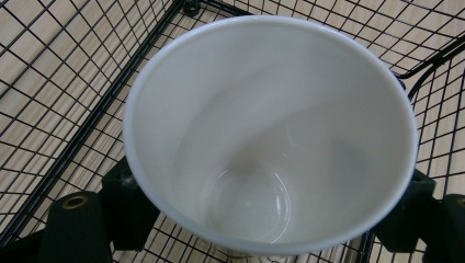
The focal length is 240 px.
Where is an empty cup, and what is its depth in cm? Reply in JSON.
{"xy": [268, 136], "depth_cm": 10.0}
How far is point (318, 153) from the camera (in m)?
0.09
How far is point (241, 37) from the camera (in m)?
0.07
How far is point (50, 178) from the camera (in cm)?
15.9
